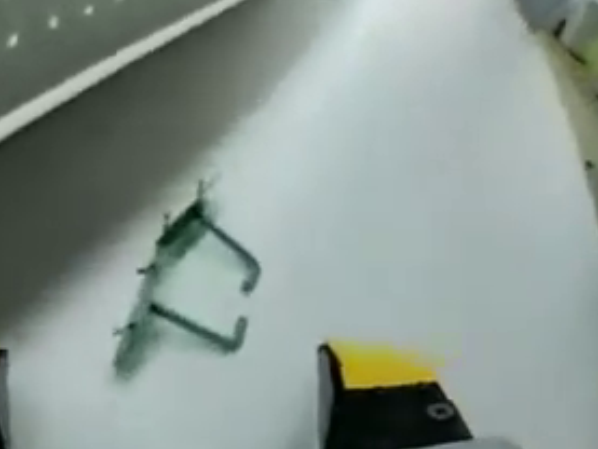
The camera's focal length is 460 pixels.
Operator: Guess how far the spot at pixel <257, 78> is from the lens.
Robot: Maybe 29.2 cm.
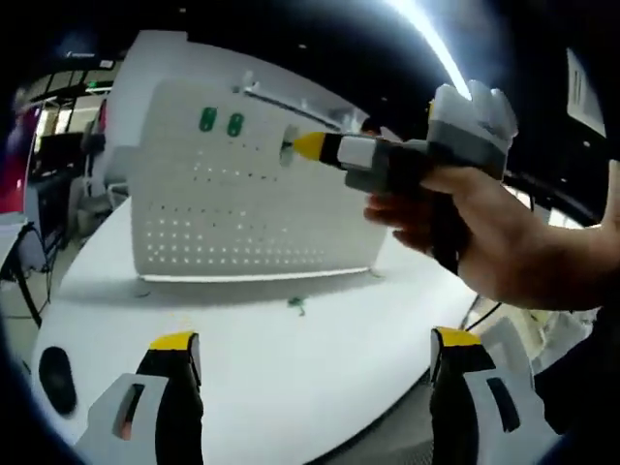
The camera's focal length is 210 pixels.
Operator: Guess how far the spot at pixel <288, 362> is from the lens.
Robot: Maybe 26.6 cm.
